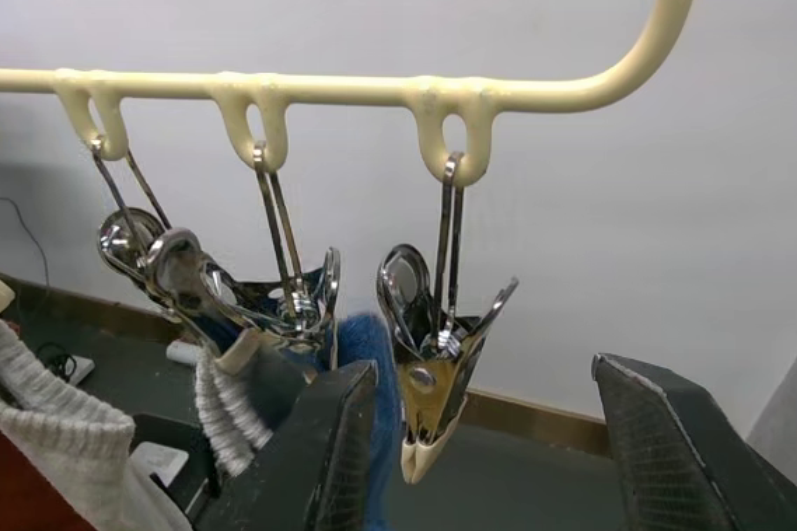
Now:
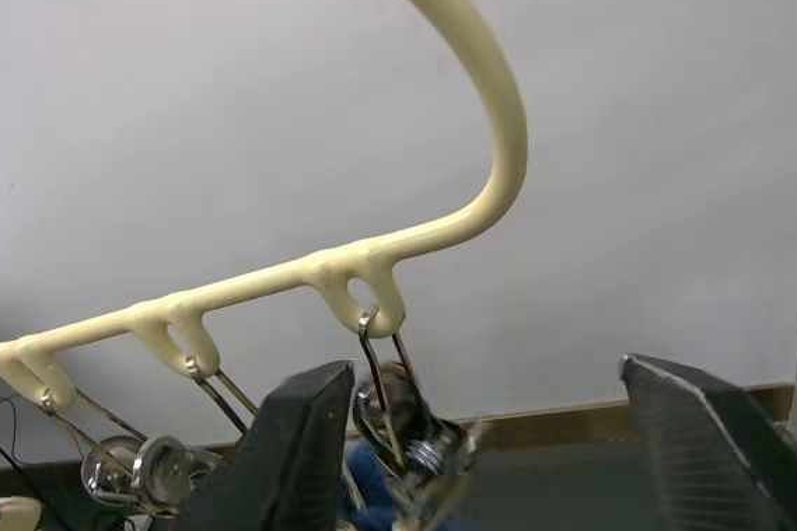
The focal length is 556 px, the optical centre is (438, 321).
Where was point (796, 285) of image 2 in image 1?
[775, 364]
